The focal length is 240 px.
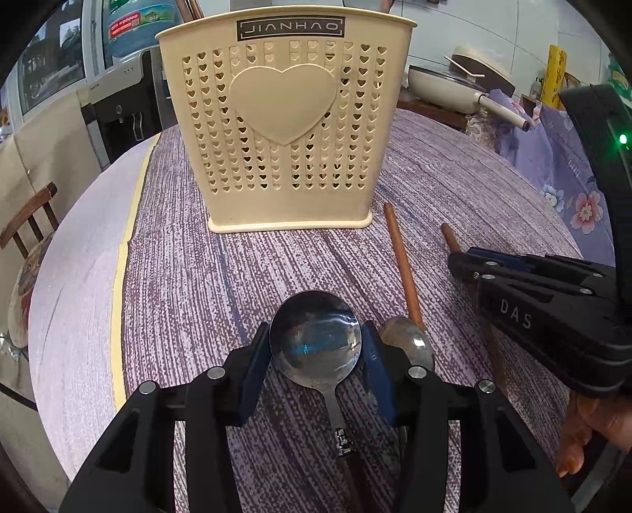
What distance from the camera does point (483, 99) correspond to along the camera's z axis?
462 millimetres

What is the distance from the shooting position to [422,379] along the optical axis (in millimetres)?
70

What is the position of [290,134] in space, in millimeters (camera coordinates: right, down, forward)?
(-15, -74, 123)

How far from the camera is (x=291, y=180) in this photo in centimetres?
15.0

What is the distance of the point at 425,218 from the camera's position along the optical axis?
0.197 metres

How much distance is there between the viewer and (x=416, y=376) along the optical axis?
0.072 metres

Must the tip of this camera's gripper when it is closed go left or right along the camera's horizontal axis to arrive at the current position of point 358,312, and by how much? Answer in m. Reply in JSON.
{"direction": "right", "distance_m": 0.024}

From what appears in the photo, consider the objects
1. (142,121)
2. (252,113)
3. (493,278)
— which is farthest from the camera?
(142,121)

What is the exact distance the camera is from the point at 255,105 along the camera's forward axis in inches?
4.17

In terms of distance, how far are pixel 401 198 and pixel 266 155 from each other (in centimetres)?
13.7

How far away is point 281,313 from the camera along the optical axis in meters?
0.113

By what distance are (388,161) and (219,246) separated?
21.5 centimetres

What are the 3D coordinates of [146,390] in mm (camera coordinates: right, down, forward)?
(-59, 43, 60)

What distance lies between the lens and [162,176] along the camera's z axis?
244mm

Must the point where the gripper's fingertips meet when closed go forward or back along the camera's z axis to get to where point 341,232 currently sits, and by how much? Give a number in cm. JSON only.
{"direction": "forward", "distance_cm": 5.0}

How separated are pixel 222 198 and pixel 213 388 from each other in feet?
0.423

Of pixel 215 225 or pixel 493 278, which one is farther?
pixel 215 225

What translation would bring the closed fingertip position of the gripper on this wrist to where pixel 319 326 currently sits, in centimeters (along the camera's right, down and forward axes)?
(0.1, -0.6, -2.0)

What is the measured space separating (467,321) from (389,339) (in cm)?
6.3

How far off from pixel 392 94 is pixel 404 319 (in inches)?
4.93

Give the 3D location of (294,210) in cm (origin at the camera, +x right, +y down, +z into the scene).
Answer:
(-1.6, -3.9, 17.1)

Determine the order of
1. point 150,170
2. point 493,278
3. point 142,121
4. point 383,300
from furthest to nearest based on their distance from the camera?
point 142,121, point 150,170, point 383,300, point 493,278

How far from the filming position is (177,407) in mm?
62

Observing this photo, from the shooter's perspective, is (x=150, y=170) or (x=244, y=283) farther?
(x=150, y=170)

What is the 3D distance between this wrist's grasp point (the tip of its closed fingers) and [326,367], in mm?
29

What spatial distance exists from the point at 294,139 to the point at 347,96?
1.56 inches

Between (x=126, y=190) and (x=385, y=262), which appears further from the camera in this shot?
(x=126, y=190)
